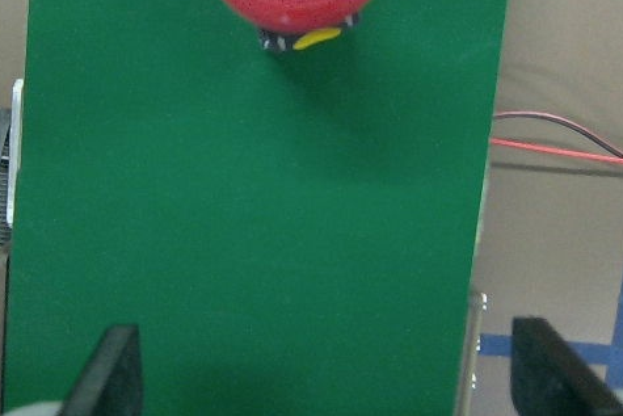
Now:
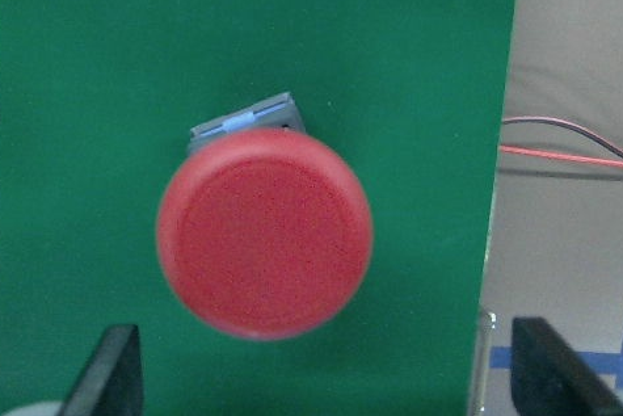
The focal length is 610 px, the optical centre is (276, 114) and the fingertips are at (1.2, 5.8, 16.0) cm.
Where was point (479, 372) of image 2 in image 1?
[468, 354]
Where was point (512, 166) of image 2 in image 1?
[507, 159]
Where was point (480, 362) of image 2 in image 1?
[470, 344]
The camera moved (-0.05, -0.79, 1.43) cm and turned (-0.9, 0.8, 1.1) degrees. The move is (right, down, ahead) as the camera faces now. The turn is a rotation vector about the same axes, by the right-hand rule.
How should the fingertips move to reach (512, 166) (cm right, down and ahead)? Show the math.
In image 1: (507, 159)
Lens distortion: small
Corrected for the turn = (507, 159) rotated by (0.9, -0.8, -1.1) degrees = (498, 145)
Parallax in y = 145 - 166 = -21 px
Pixels from centre = 145 - 114 = 31 px
Depth = (focal length × move down - pixels from centre × move ahead) / parallax = (610 × (-0.79) - 31 × 1.43) / (-21) = (-481.9 - 44.33) / (-21) = -526.23 / (-21) = 25.1 cm
Right of the camera = (x - centre x) × depth / focal length = (512 - 276) × 25.1 / 610 = 9.7 cm
Down from the camera = (y - centre y) × depth / focal length = (166 - 114) × 25.1 / 610 = 2.1 cm
Offset = (right, down, depth) - fingertips = (9.7, 2.1, 25.1) - (1.2, 5.8, 16.0) = (8.5, -3.7, 9.1) cm
Between the fingers? no
